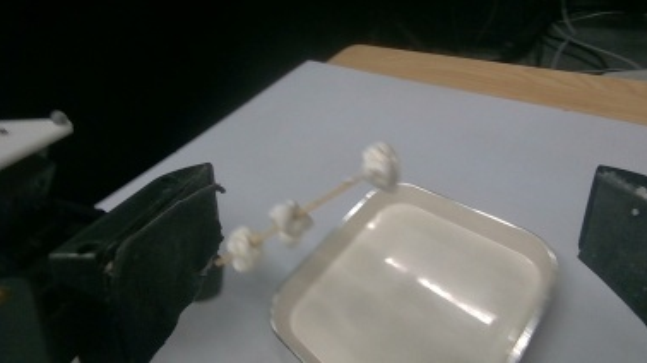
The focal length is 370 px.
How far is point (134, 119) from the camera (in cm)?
79.6
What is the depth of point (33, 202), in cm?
19.5
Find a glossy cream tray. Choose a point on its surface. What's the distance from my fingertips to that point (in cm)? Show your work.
Where the fingertips would meet: at (390, 179), depth ≈ 11.2 cm
Glossy cream tray: at (423, 283), depth ≈ 25.5 cm
Ahead = object depth - fingertip depth = 25.5 - 11.2 = 14.3 cm
Right of the fingertips ≈ 3.4 cm
Down from the fingertips ≈ 8.0 cm
Straight-line distance = √(ahead² + right² + down²) = √(14.3² + 3.4² + 8.0²) = 16.7 cm
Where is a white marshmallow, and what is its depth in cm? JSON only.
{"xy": [247, 252], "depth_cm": 20.3}
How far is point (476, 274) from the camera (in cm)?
24.9
